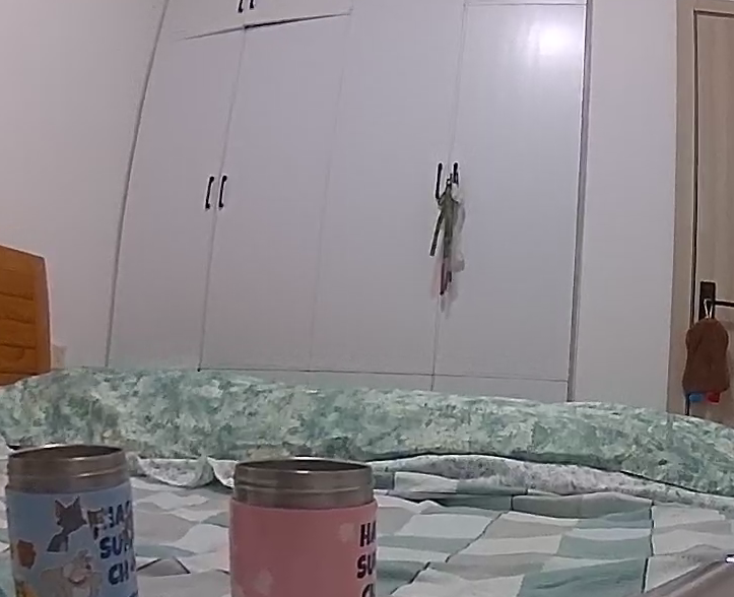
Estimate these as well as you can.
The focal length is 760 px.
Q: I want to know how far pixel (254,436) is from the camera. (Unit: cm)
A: It's 127 cm away.
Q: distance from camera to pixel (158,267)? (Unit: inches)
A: Its depth is about 106 in.
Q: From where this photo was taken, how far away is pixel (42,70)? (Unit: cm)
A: Its depth is about 231 cm.
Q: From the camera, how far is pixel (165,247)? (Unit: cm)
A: 271 cm, roughly.
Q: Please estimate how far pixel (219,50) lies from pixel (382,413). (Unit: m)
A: Around 2.04 m, point to point.
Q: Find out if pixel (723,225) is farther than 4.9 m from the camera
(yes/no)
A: No
